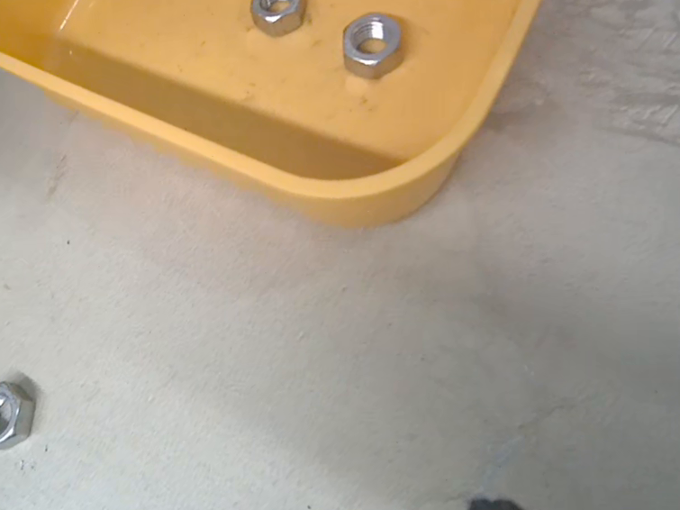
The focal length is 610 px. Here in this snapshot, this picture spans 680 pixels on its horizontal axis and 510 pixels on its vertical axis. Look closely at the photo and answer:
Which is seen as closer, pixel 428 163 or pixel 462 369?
pixel 428 163

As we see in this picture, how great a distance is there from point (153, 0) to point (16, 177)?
0.387ft

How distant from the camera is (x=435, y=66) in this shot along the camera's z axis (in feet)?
0.918

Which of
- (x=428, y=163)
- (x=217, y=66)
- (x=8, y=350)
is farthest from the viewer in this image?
(x=217, y=66)

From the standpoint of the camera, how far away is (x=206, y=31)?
301 mm

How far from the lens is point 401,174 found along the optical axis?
19.9 centimetres

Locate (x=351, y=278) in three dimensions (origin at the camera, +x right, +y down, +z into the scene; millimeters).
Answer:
(2, 8, 261)

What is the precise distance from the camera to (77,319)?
268 millimetres

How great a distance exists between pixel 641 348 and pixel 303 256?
119 millimetres

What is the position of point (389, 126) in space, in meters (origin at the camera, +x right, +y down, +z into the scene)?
(0.019, -0.052, 0.274)

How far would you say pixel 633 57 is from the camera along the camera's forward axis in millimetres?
274

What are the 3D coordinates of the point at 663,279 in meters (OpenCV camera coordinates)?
(0.107, 0.006, 0.250)

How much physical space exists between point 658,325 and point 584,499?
61mm

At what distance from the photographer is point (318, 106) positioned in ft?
0.922

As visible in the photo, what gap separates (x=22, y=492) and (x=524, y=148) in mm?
249

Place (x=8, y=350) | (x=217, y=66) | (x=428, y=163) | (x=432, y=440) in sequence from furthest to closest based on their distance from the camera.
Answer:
(x=217, y=66), (x=8, y=350), (x=432, y=440), (x=428, y=163)

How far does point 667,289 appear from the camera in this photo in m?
0.249

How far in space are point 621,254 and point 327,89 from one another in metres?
0.128

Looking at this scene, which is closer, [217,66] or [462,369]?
[462,369]

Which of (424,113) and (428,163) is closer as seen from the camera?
(428,163)

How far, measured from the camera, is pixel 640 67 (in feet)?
0.894

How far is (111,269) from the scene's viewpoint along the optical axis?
273mm
